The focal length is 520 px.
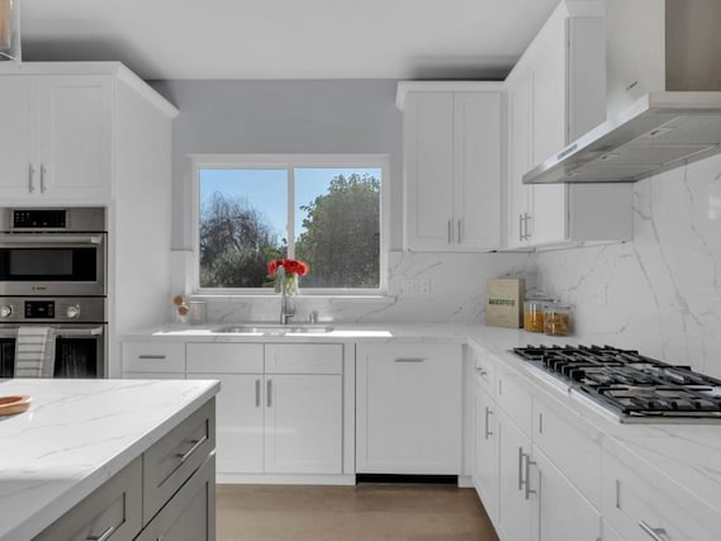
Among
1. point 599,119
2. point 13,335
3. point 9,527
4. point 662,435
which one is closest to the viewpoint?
point 9,527

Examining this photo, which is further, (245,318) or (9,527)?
(245,318)

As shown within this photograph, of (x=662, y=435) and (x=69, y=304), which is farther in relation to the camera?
(x=69, y=304)

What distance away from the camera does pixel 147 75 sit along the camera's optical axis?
3689 millimetres

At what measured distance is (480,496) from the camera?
109 inches

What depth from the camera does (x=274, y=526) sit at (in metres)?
2.67

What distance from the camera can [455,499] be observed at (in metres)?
2.94

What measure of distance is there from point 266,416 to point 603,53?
8.34ft

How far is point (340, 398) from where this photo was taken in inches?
121

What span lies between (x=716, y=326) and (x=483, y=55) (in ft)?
7.36

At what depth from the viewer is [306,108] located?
376 cm

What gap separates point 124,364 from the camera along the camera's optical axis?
10.1ft

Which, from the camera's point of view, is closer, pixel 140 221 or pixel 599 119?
pixel 599 119

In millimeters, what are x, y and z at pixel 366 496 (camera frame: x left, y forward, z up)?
(-36, 2988, -1286)

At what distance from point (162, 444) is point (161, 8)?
2389 mm

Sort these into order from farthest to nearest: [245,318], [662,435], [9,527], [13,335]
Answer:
[245,318]
[13,335]
[662,435]
[9,527]

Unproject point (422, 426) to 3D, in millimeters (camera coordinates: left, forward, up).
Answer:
(-363, 3056, -910)

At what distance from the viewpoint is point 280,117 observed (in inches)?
148

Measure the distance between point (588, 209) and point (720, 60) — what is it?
3.17 ft

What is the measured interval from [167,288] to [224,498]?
152cm

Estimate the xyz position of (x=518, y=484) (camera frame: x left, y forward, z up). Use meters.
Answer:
(-0.61, 2.02, -0.83)

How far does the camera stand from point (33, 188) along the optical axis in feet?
9.78

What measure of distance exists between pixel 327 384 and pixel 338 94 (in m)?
2.04
